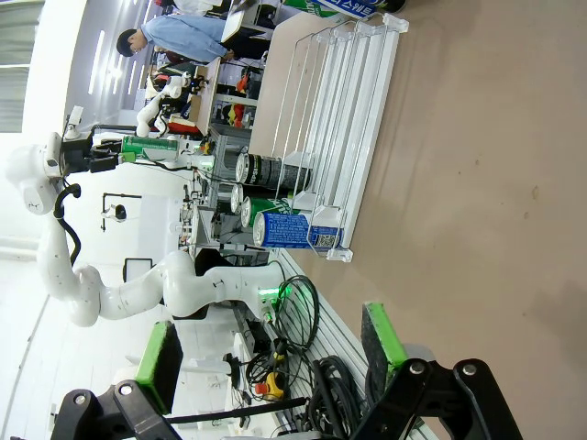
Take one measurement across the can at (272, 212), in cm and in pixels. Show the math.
Actual size ≈ 9.9 cm
Edge pixels: (241, 212), (299, 212)
Size in the image = 299 − 241 = 58 px
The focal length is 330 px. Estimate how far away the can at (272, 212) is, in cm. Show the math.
Depth = focal length × actual size / size in the image = 330 × 9.9 / 58 = 56.3 cm
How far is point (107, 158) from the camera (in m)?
0.642
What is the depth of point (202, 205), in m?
3.043
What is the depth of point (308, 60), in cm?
71.7
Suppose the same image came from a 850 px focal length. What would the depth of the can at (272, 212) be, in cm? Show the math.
Depth = focal length × actual size / size in the image = 850 × 9.9 / 58 = 145.1 cm
